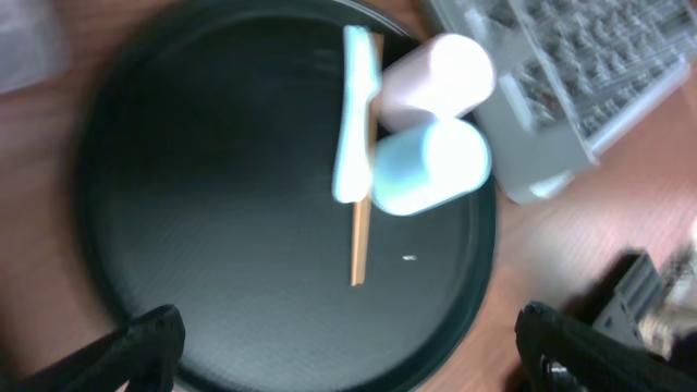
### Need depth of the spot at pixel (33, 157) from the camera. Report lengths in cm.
22.6 centimetres

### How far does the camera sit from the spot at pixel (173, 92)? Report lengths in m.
0.265 metres

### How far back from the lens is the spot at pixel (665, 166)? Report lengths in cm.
56.9 centimetres

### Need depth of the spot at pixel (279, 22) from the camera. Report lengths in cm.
31.1 centimetres

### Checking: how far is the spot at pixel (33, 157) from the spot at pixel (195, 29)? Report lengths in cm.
14.4 centimetres

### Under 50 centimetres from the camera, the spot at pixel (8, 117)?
yep

